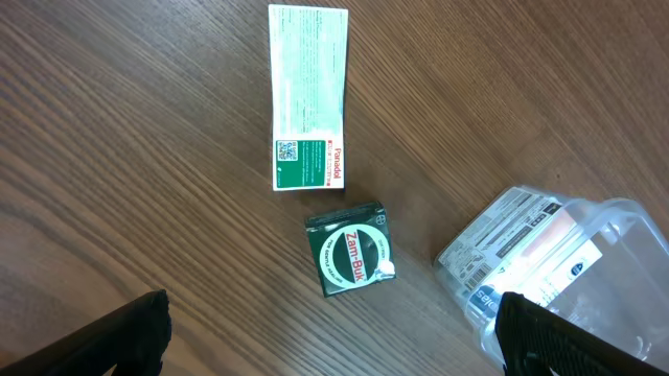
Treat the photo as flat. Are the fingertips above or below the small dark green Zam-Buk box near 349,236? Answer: below
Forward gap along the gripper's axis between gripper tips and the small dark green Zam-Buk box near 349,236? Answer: ~14.4 cm
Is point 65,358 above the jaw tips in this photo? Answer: no
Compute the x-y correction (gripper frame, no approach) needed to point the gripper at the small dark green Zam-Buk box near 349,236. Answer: 1.1 cm right, 7.3 cm down
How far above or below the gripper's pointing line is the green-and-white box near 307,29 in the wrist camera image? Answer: 6.8 cm up
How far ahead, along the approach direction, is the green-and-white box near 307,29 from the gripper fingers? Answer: ~16.7 cm
